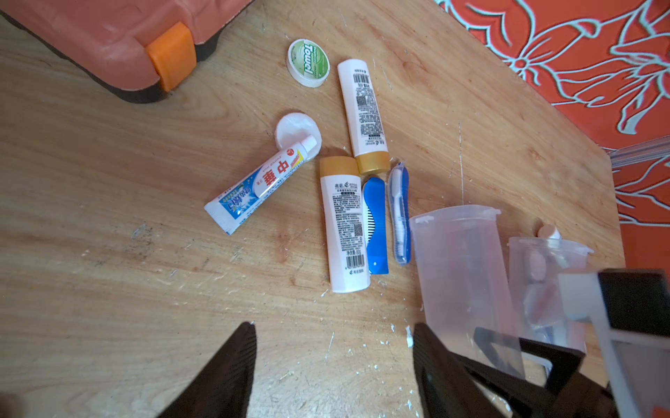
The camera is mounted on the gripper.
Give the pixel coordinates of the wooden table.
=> (108, 271)
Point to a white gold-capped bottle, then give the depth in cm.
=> (344, 232), 21 cm
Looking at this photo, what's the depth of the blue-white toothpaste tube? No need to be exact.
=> Roughly 19 cm.
